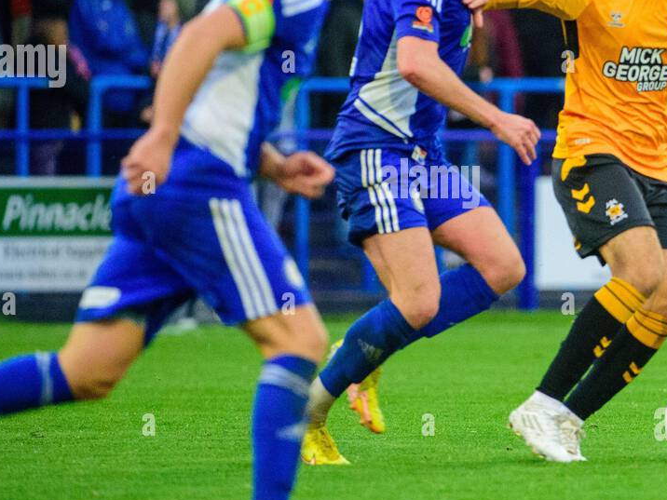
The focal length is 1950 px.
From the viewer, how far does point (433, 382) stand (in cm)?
1139

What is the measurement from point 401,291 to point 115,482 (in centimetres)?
131

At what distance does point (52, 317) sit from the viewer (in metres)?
15.4

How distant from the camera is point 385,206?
7658 mm

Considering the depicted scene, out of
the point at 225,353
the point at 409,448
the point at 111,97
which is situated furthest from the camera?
the point at 111,97

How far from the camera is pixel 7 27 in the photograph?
15871 mm

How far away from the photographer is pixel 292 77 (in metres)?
5.96

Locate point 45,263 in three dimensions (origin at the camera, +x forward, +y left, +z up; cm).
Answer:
(1522, 223, -10)

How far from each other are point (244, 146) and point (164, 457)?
2.62m

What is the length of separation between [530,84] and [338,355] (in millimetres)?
8753

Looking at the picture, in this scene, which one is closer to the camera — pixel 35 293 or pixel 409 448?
pixel 409 448

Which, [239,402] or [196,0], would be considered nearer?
[239,402]

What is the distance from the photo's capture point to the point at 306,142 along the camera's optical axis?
15.8 metres

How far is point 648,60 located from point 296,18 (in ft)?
9.51

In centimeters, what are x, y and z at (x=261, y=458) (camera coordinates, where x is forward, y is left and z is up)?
(559, 21, -60)

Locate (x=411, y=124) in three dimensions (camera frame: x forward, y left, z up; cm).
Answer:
(782, -31, 50)

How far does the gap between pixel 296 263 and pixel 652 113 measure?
7.92 m

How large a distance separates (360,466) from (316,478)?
38 cm

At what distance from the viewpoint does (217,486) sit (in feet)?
23.7

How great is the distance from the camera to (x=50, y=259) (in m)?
15.2

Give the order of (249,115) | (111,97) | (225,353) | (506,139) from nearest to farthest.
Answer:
1. (249,115)
2. (506,139)
3. (225,353)
4. (111,97)

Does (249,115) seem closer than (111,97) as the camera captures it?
Yes

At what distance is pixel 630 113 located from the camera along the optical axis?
323 inches
